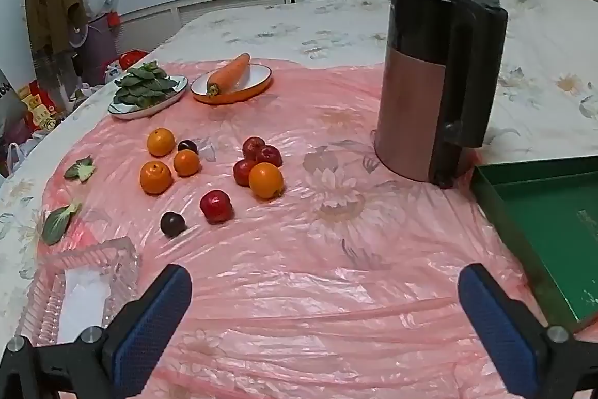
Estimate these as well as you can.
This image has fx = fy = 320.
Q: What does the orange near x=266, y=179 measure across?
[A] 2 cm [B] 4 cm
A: B
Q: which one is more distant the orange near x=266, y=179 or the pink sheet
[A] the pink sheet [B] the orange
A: B
